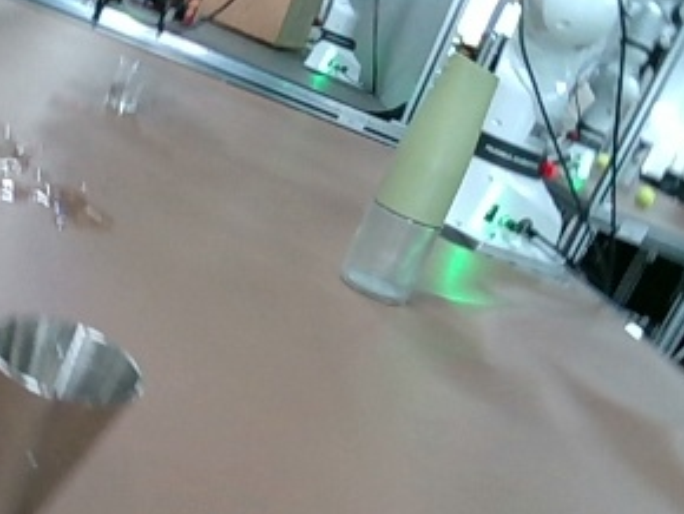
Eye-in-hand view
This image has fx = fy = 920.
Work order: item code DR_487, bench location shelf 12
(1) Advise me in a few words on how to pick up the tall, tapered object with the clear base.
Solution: Grip its middle gently, keep it upright.
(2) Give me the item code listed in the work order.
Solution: The item code is DR_487.
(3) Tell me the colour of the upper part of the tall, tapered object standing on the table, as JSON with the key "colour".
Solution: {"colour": "pale green"}
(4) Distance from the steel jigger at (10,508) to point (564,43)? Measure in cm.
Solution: Approximately 111.1cm
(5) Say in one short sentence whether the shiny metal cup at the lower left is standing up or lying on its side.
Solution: The metal cup is standing up.
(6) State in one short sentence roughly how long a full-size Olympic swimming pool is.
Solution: An Olympic swimming pool is 50 metres long.
